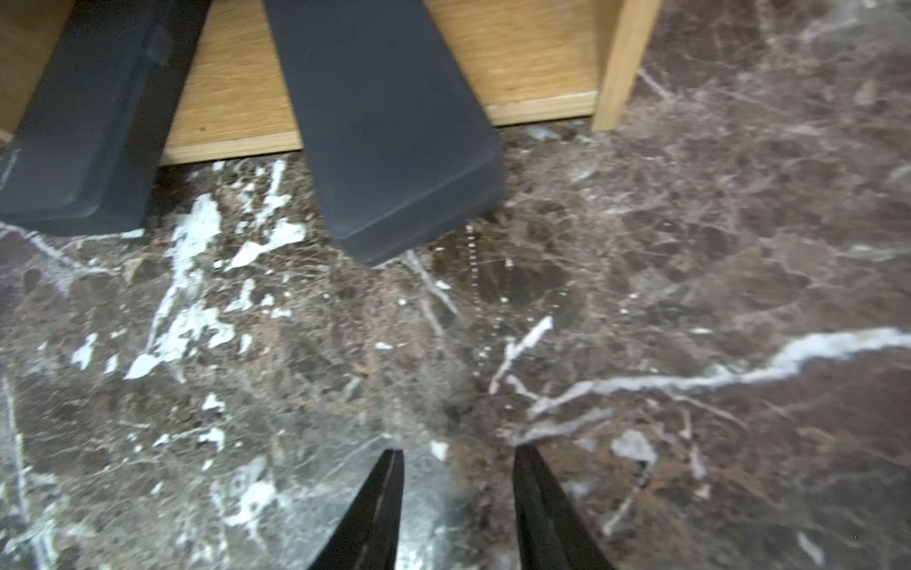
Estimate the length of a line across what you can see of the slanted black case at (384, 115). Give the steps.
Physical size ≈ 7.1 cm
Edge pixels: (301, 138), (474, 92)
Size in the image = √((474 - 301)² + (138 - 92)²) = 179 px
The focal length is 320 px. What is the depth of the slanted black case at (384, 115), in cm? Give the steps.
Distance = focal length × physical size / size in the image = 320 × 7.1 / 179 = 12.7 cm
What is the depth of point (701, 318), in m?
0.12
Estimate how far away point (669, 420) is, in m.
0.12
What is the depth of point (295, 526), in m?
0.13
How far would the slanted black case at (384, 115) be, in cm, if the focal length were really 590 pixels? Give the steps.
Distance = focal length × physical size / size in the image = 590 × 7.1 / 179 = 23.4 cm
